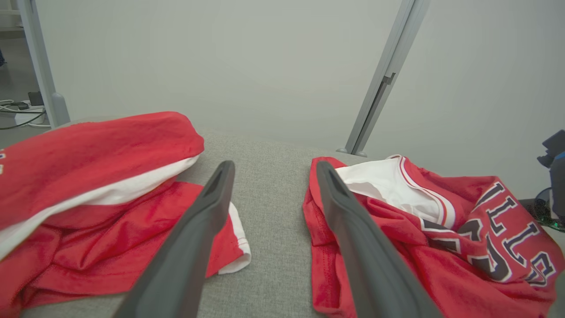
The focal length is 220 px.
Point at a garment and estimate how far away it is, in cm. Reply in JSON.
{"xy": [95, 202], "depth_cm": 15.5}
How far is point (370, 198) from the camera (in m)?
0.241
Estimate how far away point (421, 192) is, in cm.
26.7
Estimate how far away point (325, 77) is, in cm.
61.8
